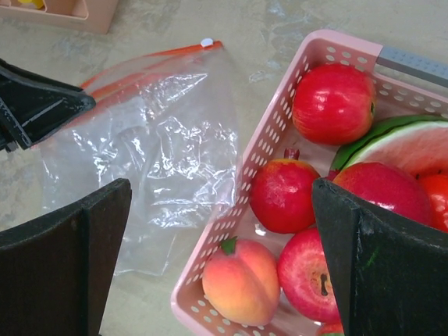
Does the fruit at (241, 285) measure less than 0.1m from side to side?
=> yes
